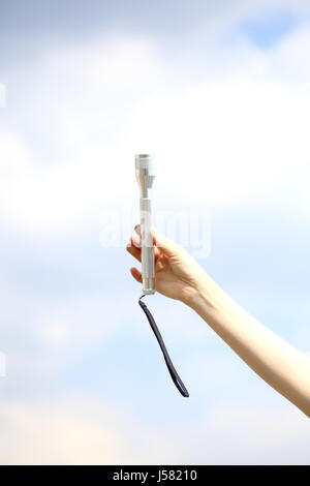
- the silver flashlight at column 146, row 219 overall length: 16.5 centimeters
- the hanging lanyard loop at column 164, row 351 len: 12.7 centimeters
- the hanging lanyard loop at column 164, row 351 observed depth: 96.5 centimeters
